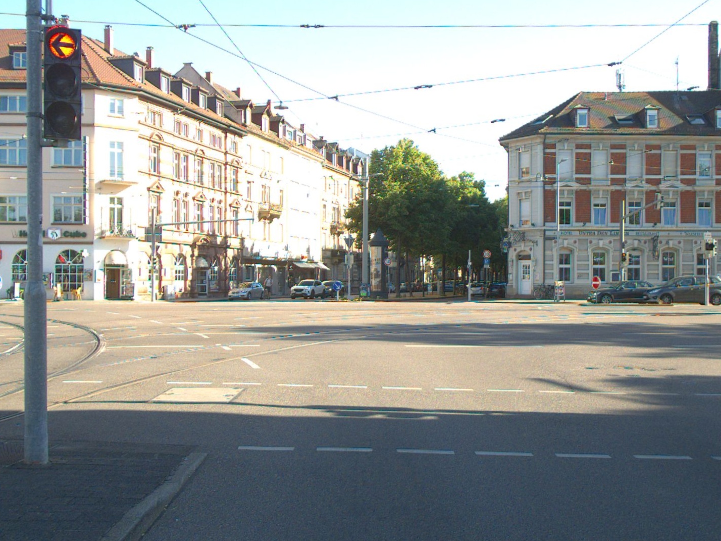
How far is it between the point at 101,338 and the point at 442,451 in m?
12.8

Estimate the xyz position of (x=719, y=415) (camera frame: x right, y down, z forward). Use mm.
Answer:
(4020, 1548, 9058)

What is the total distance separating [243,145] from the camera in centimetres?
7689

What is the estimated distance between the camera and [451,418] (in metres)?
8.63

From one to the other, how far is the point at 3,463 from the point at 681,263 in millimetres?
57472

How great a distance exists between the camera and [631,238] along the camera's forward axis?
57.7 m

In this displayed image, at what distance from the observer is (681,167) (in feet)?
190

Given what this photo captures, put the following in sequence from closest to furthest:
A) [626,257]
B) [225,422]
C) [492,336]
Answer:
[225,422], [492,336], [626,257]

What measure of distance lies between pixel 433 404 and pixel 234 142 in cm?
6791

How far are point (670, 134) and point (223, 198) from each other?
37812 millimetres

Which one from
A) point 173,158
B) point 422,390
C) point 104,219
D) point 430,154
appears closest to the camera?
point 422,390

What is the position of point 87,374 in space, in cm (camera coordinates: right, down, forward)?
(-390, 141, 1169)

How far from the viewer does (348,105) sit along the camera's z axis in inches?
788

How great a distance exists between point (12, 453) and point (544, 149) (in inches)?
2140

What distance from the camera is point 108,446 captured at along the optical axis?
6.71 metres

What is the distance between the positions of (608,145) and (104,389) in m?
52.9

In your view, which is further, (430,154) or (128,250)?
(430,154)

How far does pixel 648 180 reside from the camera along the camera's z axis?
57.8m

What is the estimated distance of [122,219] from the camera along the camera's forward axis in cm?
5847

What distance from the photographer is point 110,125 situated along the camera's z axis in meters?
57.9

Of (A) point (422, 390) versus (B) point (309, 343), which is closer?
(A) point (422, 390)

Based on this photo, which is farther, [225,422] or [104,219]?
[104,219]

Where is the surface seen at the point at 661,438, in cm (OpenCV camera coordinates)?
(287, 153, 772)
